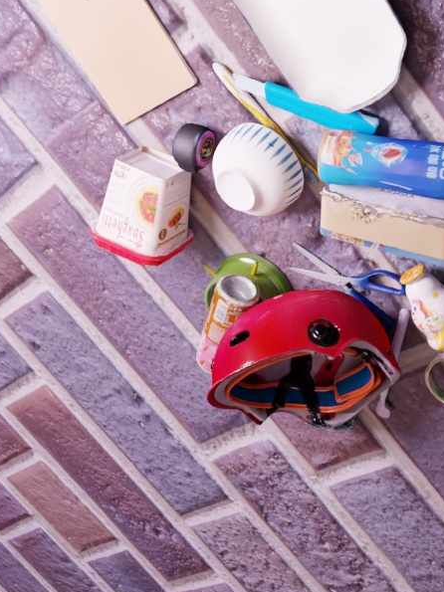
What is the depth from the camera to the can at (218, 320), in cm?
120.6
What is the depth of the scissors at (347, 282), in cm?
119.4
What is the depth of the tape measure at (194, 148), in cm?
114.0
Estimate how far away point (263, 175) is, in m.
1.078
